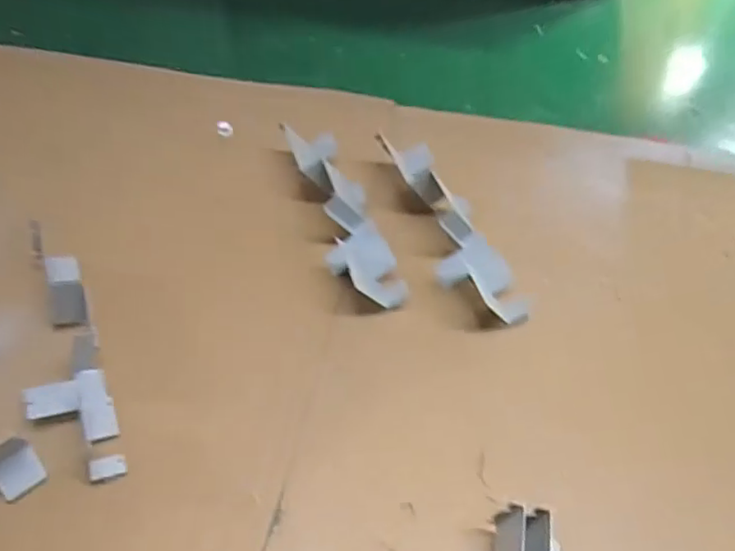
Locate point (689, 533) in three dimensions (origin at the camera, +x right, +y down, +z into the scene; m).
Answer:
(0.323, 0.259, 0.611)

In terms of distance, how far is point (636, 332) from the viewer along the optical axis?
29.67 inches

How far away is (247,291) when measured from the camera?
0.80 meters

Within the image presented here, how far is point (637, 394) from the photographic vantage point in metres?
0.70

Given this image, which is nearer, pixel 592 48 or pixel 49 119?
pixel 49 119

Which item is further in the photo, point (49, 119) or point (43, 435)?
point (49, 119)

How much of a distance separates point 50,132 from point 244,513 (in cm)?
71.2

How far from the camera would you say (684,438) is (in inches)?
26.58

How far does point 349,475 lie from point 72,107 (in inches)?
30.26

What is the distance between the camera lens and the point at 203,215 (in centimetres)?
82.6

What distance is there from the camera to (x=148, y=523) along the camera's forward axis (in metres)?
0.60

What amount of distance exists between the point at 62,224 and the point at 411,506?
0.59 m

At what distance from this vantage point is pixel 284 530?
596 mm

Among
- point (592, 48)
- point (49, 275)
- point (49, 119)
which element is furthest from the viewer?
point (592, 48)

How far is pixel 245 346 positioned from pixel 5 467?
288 millimetres

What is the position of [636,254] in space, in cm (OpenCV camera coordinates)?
(36.4, -2.8, 82.1)

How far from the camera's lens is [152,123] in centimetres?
97.5

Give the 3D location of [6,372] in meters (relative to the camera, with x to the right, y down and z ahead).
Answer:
(-0.417, 0.112, 0.682)

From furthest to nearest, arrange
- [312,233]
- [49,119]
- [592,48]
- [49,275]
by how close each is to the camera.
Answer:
[592,48] > [49,119] > [312,233] > [49,275]

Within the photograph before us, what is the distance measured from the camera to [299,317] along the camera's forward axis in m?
0.79

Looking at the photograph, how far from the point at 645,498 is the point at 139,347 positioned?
0.60m

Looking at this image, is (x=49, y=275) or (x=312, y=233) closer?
(x=49, y=275)

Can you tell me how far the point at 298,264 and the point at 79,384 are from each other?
0.31m
